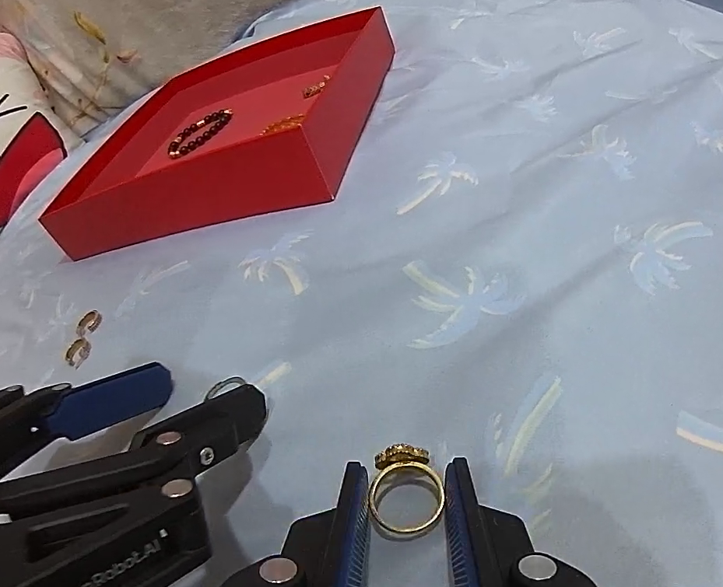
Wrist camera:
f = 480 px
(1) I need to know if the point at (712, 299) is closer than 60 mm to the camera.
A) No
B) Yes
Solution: A
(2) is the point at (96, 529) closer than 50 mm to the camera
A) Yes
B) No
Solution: B
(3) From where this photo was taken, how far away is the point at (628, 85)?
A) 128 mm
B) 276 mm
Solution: B
